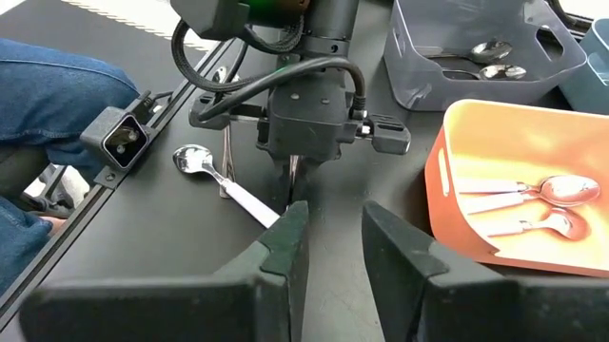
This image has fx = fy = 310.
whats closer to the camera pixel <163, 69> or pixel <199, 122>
pixel <199, 122>
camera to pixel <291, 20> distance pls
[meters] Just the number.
0.199
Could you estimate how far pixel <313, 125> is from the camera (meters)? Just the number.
0.197
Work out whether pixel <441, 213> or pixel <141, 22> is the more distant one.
pixel <141, 22>
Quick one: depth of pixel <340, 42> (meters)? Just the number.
0.225
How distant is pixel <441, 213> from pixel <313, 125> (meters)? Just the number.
0.152
